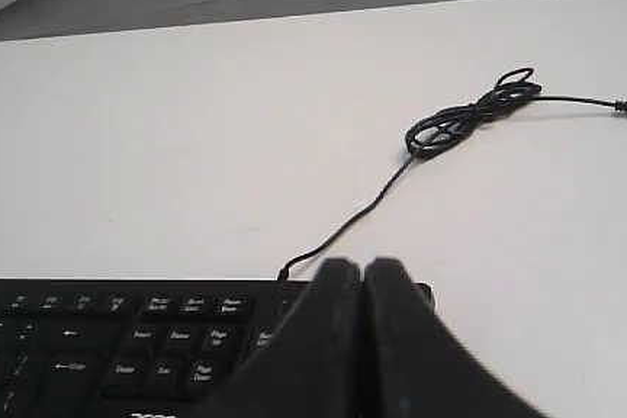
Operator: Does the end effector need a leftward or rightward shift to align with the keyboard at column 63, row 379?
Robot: Left.
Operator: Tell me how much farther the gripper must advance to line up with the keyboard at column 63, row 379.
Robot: Approx. 174mm.
